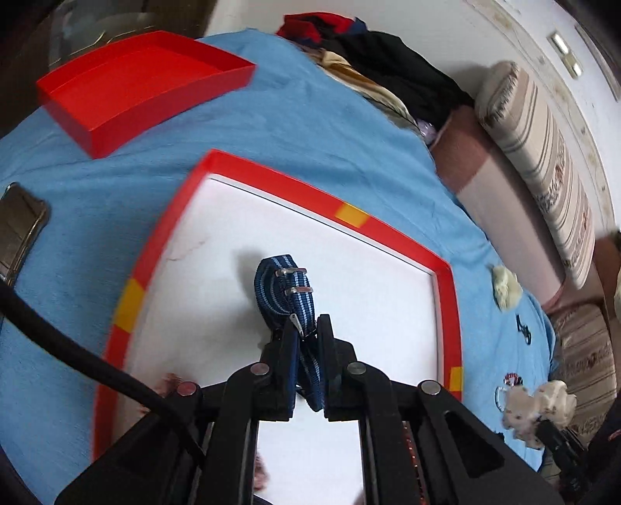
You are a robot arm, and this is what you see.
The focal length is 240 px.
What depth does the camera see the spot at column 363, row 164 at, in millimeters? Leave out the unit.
273
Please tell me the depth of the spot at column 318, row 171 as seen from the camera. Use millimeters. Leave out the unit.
223
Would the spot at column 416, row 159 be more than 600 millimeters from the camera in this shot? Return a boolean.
false
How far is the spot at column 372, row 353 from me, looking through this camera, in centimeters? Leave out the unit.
16.5
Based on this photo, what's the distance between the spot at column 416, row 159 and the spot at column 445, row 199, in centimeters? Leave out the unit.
9.4
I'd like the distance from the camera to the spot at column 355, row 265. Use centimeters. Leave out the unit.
19.4
